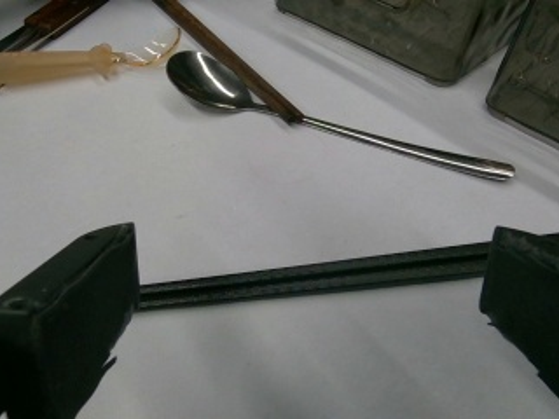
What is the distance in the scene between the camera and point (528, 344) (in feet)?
0.259

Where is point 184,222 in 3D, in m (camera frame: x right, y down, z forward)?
(-0.042, 0.006, 0.165)

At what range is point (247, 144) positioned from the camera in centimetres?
19.2

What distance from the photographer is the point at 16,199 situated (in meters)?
0.179

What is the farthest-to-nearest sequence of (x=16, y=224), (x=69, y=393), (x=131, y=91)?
(x=131, y=91)
(x=16, y=224)
(x=69, y=393)

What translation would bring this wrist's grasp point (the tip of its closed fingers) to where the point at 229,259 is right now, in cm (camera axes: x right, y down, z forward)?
(-2.6, 1.1, 3.9)

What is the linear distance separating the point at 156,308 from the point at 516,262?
4.56 inches

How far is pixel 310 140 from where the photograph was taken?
191 mm

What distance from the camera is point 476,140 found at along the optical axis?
0.605ft

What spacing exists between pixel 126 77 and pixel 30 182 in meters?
0.090

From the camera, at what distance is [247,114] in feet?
0.677

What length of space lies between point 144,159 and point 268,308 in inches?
4.04

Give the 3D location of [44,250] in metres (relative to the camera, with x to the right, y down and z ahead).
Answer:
(-0.101, 0.018, 0.159)

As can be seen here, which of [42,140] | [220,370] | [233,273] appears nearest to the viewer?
[220,370]

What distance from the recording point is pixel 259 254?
6.01 inches

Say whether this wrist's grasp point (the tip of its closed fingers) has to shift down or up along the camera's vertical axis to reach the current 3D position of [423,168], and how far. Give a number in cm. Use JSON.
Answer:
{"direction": "up", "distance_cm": 2.7}

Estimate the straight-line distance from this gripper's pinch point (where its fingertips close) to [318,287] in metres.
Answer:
0.035

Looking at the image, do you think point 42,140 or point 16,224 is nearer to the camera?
point 16,224

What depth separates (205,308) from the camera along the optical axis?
0.459ft

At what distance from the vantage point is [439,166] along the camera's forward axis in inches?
6.91

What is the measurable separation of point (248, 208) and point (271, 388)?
0.244ft

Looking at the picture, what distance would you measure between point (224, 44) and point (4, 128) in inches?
5.62

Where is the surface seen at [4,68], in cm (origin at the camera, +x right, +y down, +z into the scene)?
(-16.7, -8.5, 22.4)

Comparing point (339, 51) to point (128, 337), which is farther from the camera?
point (339, 51)

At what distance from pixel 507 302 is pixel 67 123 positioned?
8.86 inches

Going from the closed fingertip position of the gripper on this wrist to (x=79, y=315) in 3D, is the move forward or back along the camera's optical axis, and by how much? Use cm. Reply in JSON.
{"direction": "back", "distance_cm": 4.9}

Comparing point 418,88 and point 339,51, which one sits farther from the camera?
point 339,51
